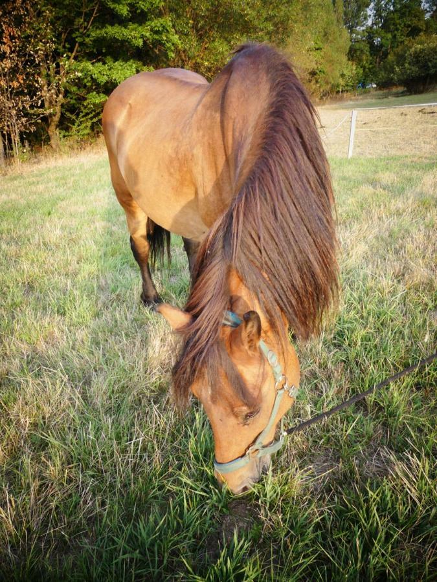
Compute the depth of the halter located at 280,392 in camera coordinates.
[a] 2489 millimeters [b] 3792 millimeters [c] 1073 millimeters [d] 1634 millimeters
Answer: [c]
